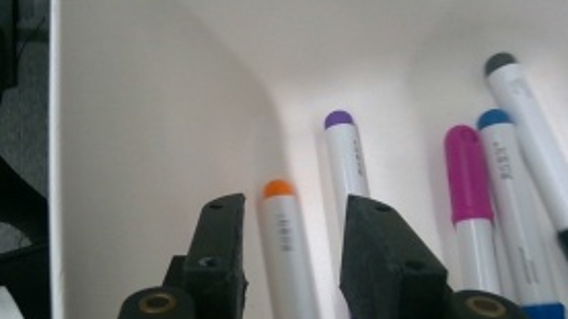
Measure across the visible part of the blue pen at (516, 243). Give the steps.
Actual size ≈ 1.5 cm
Edge pixels: (504, 247), (540, 237)
Apparent size = sqrt((540 - 504)^2 + (247 - 237)^2) = 37 px
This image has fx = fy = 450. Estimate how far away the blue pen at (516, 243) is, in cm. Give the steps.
Depth = focal length * actual size / apparent size = 450 * 1.5 / 37 = 18.2 cm
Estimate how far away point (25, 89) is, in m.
1.131
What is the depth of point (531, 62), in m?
0.210
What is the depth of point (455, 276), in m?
0.198
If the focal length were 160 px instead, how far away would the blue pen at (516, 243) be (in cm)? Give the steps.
Depth = focal length * actual size / apparent size = 160 * 1.5 / 37 = 6.5 cm
